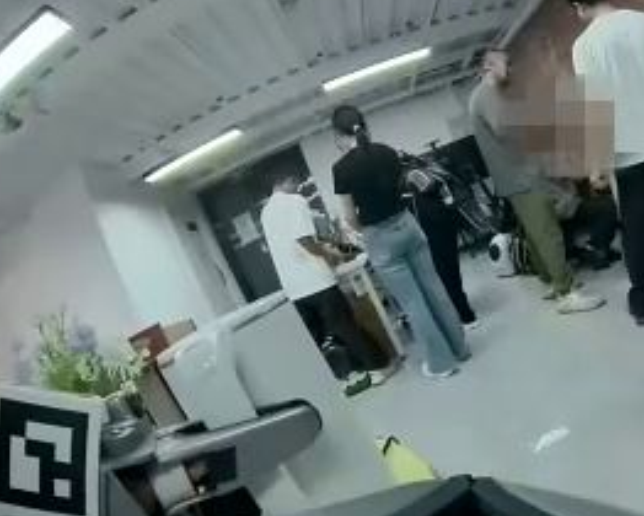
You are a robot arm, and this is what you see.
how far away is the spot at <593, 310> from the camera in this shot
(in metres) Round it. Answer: roughly 1.7 m
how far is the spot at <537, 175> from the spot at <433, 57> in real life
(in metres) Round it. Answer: roughly 3.2 m
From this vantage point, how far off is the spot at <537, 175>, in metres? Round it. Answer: roughly 1.9 m
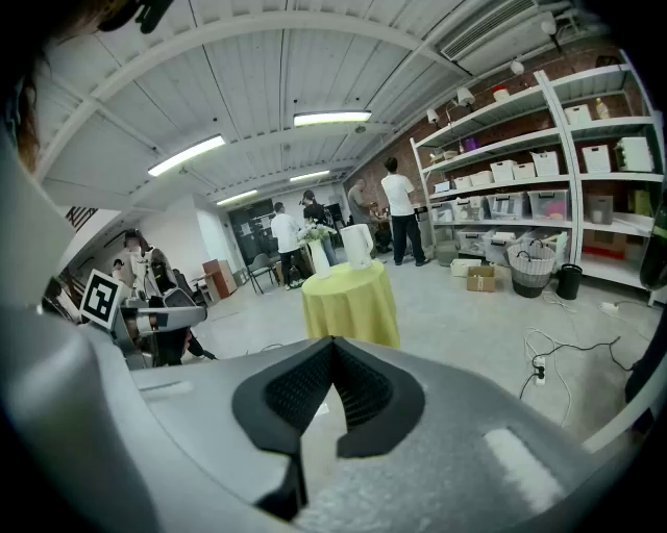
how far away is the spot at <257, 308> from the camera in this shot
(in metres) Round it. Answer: roughly 2.4 m
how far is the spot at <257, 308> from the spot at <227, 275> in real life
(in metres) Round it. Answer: roughly 2.0 m
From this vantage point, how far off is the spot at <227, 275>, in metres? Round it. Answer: roughly 3.6 m
